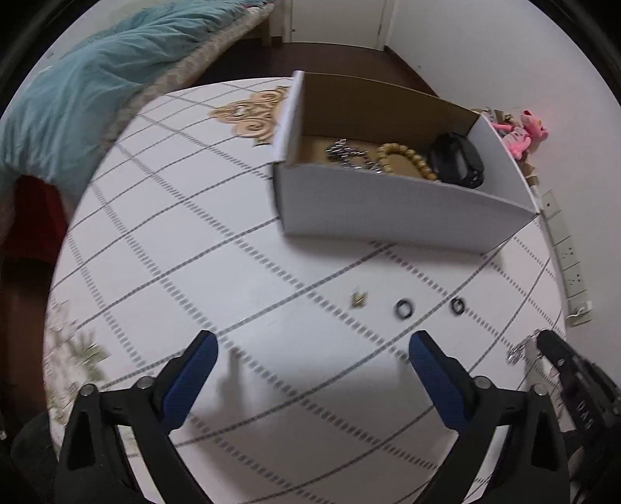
Operator: Please compute the straight-line distance between the surface at <475, 140> and the surface at <341, 308>. Give it in cm. Digits only.
Robot: 20.2
Operator: The surface at <209, 167> further away than the surface at <216, 332>? Answer yes or no.
Robot: Yes.
Operator: What's the depth of the surface at <341, 308> in this frame? Give it in cm. Digits only.
Robot: 14.8
Operator: The surface at <410, 78> and the surface at <209, 167>: distance? Give it in cm. Digits only.
Robot: 181.8
Operator: In this picture, how far from the camera is the surface at <223, 144>? Give it in cm. Digits only.
Robot: 20.2
Operator: Does the surface at <410, 78> lie farther from the camera than the surface at <475, 140>? Answer yes or no.
Robot: Yes.
